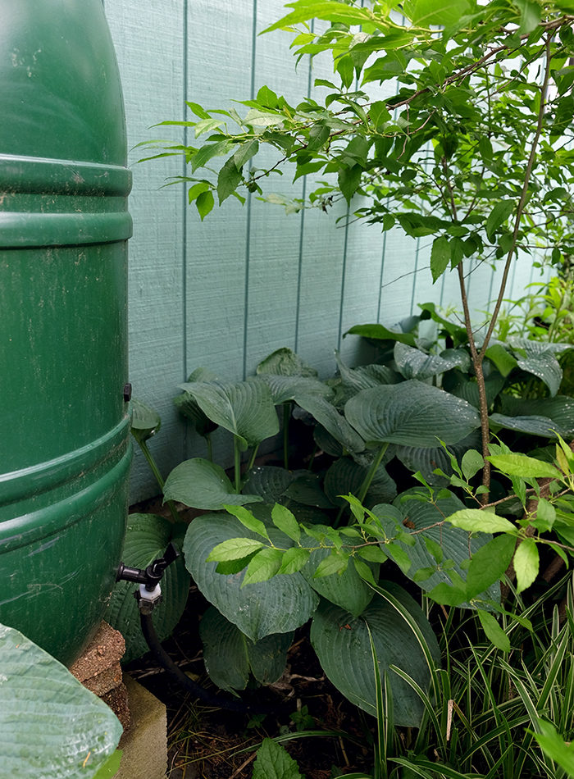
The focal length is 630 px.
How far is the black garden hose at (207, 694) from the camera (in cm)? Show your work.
Opposite edges: (140, 616), (277, 713)
Actual span ≈ 33.3 cm
Apparent span = √((277 − 140)² + (713 − 616)²) = 168 px
Depth = focal length × actual span / apparent span = 630 × 33.3 / 168 = 124.9 cm
